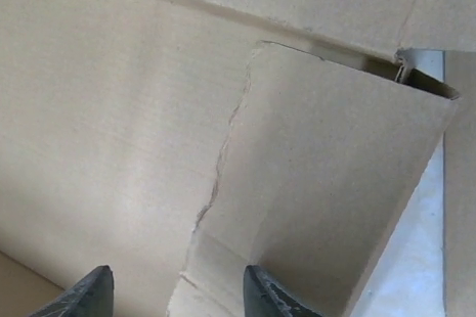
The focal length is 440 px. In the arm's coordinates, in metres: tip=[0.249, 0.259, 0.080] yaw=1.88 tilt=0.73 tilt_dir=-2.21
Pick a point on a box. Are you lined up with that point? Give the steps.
Box: pixel (173, 125)
Where the gripper would land if it went straight down: (197, 261)
Offset right in the picture ≈ -0.038 m
Offset up in the picture ≈ 0.043 m
Picture right, in the arm's axes = (cos(yaw), sin(yaw)) = (cos(1.88), sin(1.88)) = (-0.304, 0.953)
Picture up, in the arm's axes = (-sin(yaw), cos(yaw)) = (-0.953, -0.304)
Move = offset right × picture right + offset up × picture up = -0.038 × (-0.304, 0.953) + 0.043 × (-0.953, -0.304) = (-0.029, -0.049) m
Target = tip + move = (0.249, 0.259) + (-0.029, -0.049) = (0.220, 0.210) m
Length of the move = √((-0.029)² + (-0.049)²) = 0.057 m
Lined up (within 0.02 m)? 0.057 ≥ 0.02, so no
